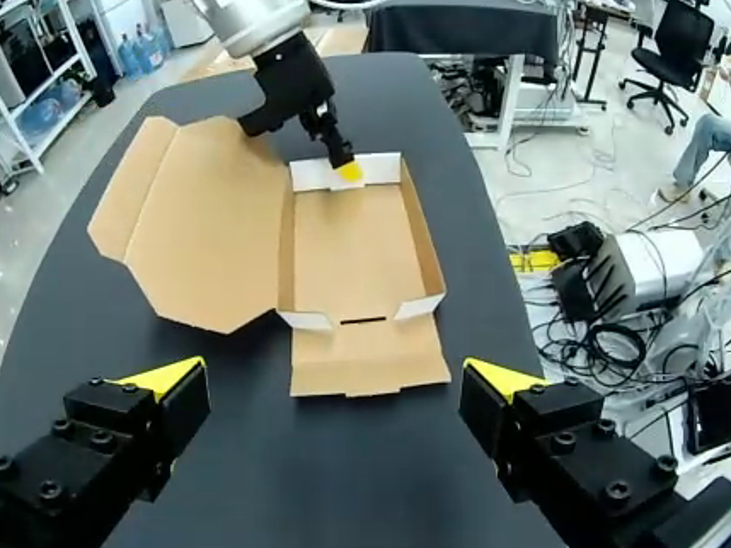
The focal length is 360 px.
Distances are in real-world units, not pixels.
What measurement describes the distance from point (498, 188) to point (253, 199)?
1.399 m

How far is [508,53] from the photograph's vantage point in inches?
44.48

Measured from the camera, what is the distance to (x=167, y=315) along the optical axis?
0.248 metres

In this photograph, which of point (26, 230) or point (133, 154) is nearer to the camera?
point (133, 154)

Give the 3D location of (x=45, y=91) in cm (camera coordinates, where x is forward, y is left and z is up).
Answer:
(187.1, 276.5, 152.2)

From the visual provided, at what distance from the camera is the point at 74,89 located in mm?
2174

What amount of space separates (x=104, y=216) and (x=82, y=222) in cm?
35.1

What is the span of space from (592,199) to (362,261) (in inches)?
61.62

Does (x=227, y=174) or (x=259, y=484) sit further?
(x=227, y=174)

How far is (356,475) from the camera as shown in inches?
10.66

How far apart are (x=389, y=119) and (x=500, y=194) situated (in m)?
1.104

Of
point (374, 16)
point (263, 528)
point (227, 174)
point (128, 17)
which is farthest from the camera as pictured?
point (128, 17)

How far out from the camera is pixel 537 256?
127.5cm

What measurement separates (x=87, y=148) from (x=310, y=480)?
292.9 centimetres

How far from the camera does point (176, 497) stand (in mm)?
253

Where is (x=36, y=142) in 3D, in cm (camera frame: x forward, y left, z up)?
(191.4, 274.6, 103.5)

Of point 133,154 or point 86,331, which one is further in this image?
point 86,331

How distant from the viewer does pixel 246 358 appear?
0.335 meters

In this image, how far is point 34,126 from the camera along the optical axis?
1863mm

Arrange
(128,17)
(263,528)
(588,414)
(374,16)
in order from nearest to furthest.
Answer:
(588,414) → (263,528) → (374,16) → (128,17)

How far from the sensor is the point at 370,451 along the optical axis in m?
0.282

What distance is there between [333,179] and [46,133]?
324.7cm

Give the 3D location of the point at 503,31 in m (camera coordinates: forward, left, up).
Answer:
(1.058, -0.547, 0.889)
